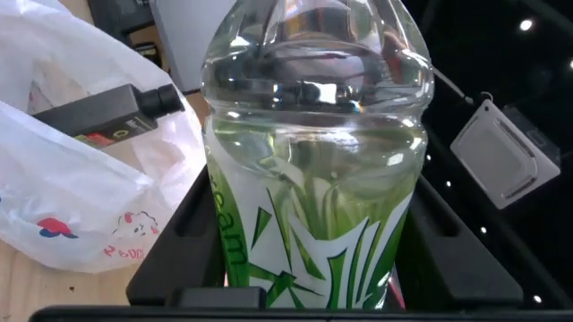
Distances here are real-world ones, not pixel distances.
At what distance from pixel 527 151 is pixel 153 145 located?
8.034 ft

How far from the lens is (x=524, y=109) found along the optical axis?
216.6 centimetres

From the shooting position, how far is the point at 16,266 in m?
0.226

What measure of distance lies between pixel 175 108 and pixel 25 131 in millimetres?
152

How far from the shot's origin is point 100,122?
0.293m

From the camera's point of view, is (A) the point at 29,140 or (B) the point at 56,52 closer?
(A) the point at 29,140

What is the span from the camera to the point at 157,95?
31.9cm

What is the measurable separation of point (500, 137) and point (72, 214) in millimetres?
2666

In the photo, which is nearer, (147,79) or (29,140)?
(29,140)

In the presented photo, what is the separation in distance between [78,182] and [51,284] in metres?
0.103

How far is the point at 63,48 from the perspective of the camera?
296 millimetres

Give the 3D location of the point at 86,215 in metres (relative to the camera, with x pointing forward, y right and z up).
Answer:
(0.229, -0.155, -0.040)

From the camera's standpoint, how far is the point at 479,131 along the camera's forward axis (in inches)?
93.11

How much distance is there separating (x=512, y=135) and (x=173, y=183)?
97.27 inches

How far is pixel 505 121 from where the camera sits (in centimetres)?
212.9

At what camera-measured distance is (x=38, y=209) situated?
0.212 metres

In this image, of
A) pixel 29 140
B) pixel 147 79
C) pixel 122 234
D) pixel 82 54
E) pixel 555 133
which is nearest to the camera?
pixel 29 140

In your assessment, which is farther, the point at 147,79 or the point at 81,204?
the point at 147,79

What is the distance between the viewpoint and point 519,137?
2063 millimetres

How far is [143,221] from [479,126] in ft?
8.906

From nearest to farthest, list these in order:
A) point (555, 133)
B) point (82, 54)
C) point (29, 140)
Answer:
1. point (29, 140)
2. point (82, 54)
3. point (555, 133)

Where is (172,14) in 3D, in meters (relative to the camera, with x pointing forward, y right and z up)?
(0.767, -0.296, 0.392)

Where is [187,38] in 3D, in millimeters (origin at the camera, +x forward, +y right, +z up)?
(744, -248, 320)
